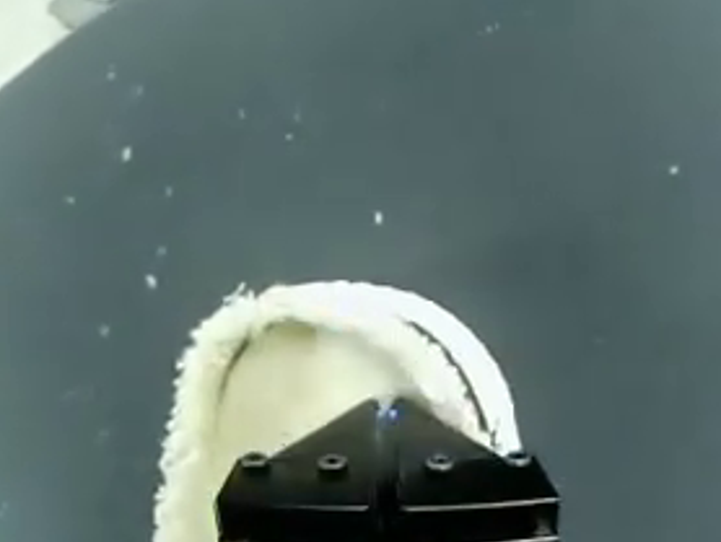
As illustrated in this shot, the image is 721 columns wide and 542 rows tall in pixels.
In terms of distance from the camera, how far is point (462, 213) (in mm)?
144

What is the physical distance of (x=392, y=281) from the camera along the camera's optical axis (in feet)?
0.483

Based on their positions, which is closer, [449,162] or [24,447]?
[449,162]

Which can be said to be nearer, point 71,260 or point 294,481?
point 294,481

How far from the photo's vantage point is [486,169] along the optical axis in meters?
0.143

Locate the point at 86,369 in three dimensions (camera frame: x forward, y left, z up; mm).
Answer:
(169, 93, -35)

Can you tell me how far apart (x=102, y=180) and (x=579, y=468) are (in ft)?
0.566

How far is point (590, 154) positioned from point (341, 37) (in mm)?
80

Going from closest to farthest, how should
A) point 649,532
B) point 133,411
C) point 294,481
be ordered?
point 294,481 < point 649,532 < point 133,411

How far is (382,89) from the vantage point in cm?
15.0

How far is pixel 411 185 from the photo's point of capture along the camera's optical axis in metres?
0.147

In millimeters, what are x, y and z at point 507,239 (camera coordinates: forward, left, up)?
(141, -39, 8)

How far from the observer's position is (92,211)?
171 mm

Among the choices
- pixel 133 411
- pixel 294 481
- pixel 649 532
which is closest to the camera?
pixel 294 481

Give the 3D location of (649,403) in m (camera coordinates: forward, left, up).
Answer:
(0.131, -0.077, -0.037)

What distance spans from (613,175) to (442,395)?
0.080m

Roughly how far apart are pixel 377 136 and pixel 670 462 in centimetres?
12.4

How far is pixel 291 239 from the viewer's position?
0.505ft

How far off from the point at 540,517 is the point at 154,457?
0.426ft

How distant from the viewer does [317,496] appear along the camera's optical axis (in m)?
0.077

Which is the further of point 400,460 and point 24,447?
point 24,447

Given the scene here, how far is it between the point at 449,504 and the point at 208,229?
0.114 metres

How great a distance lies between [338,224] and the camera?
0.151m
